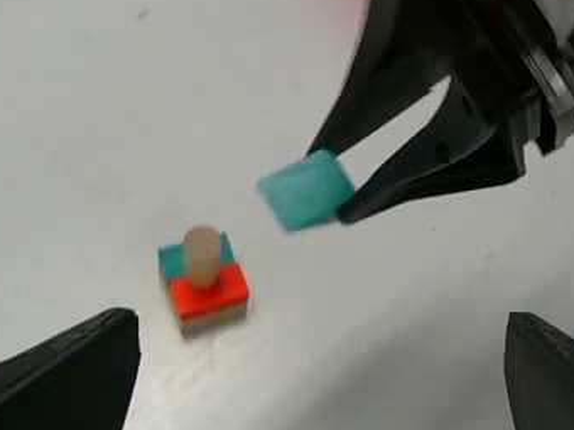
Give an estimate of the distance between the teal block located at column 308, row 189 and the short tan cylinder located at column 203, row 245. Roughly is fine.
Around 6 inches, point to point.

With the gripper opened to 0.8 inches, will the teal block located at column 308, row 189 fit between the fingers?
nope

